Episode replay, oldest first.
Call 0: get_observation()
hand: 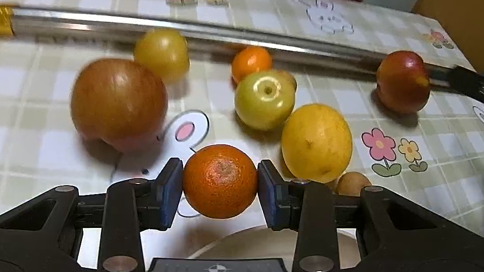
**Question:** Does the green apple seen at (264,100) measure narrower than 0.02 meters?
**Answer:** No

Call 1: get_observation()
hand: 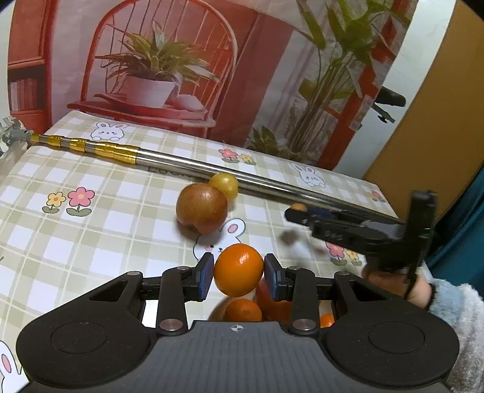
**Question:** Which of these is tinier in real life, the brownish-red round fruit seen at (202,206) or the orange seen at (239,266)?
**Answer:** The orange

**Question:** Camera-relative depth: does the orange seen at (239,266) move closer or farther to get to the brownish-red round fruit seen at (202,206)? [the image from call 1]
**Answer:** Farther

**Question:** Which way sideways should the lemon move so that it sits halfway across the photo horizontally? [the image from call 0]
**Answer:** Left

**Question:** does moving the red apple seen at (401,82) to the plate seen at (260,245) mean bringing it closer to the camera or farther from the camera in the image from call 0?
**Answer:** Closer

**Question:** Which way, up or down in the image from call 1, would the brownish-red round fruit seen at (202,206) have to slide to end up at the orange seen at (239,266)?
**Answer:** Down

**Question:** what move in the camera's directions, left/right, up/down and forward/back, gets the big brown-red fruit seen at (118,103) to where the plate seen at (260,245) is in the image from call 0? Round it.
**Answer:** Right: 0.09 meters, down: 0.08 meters, back: 0.01 meters

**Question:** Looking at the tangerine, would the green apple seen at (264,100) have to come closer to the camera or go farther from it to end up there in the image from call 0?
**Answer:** Closer

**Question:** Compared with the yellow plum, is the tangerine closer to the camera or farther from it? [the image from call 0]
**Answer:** Closer

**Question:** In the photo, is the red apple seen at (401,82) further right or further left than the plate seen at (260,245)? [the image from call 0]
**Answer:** Right

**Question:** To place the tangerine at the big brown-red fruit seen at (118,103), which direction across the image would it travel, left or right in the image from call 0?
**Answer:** Left

